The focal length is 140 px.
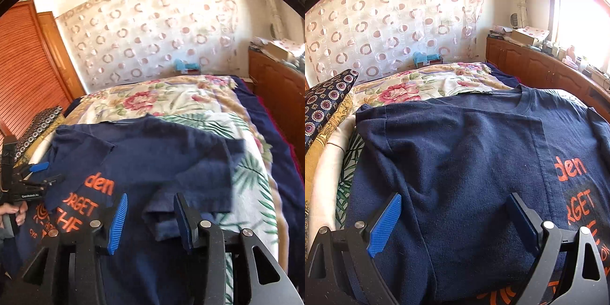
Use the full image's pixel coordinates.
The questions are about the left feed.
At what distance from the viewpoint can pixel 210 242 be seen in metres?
0.059

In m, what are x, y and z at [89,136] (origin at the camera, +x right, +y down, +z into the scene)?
(-0.150, -0.039, 0.328)

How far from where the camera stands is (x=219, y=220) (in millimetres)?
157

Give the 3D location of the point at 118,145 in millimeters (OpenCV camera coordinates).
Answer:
(-67, -15, 290)

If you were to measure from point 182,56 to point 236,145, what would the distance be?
1782 millimetres

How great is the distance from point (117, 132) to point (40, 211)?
24.5 centimetres

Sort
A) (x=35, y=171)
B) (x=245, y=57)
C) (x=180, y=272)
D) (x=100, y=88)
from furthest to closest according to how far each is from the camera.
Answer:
1. (x=100, y=88)
2. (x=245, y=57)
3. (x=35, y=171)
4. (x=180, y=272)

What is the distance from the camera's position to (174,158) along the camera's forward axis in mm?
239

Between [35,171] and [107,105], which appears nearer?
[35,171]

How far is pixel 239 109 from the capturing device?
0.695 m

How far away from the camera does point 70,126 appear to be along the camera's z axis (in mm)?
377

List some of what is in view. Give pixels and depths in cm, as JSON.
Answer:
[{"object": "sleeve", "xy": [198, 185], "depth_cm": 18.1}, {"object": "bed", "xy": [198, 103], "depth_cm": 81.3}]

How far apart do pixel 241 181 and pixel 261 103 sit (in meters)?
0.855

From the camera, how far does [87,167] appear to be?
0.886ft

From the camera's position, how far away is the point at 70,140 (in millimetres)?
338

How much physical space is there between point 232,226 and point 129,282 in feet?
0.483

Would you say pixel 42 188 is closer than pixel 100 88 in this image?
Yes

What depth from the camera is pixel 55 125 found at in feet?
1.284
